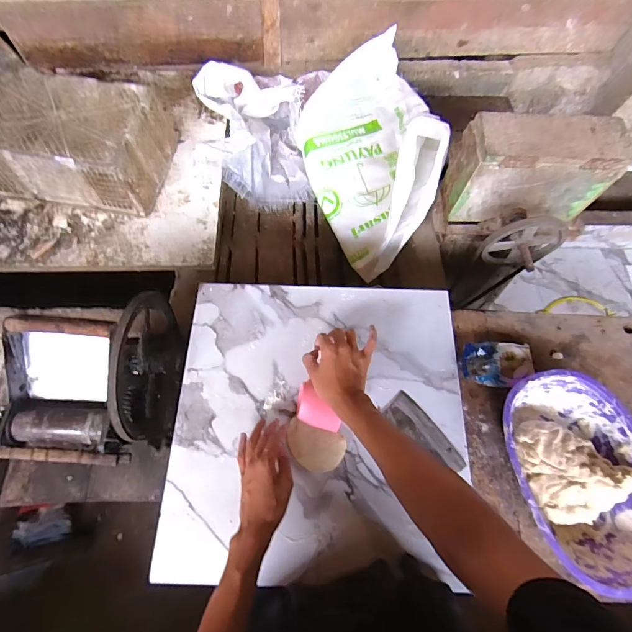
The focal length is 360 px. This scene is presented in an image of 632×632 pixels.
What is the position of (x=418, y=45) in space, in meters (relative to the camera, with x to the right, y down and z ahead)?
(0.377, -1.001, 1.344)

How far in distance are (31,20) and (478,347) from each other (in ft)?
5.339

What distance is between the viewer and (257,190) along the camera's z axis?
49.21 inches

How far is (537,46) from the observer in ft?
4.550

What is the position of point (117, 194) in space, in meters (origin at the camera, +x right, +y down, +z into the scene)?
(-0.533, -0.326, 0.977)

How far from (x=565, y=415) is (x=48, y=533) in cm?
154.7

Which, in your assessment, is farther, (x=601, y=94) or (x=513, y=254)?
(x=601, y=94)

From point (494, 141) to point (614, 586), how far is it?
0.806 meters

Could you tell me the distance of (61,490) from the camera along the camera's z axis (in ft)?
2.575

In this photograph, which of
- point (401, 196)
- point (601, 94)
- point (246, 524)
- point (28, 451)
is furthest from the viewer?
point (601, 94)

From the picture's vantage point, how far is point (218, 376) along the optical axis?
65.7 cm

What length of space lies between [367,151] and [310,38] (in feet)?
1.680

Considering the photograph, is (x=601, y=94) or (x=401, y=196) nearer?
(x=401, y=196)

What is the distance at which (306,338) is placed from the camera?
68.6 centimetres

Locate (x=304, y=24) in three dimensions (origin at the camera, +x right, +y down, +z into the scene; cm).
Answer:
(-3.9, -99.7, 124.5)

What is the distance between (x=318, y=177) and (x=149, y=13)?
2.546 ft

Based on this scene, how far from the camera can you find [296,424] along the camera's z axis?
615 mm

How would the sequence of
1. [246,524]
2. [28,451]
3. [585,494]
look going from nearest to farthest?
[246,524] < [585,494] < [28,451]

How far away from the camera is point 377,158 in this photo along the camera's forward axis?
1.144 metres

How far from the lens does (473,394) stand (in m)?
0.666

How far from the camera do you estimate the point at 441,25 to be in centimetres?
129.5

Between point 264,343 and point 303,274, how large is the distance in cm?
54.3
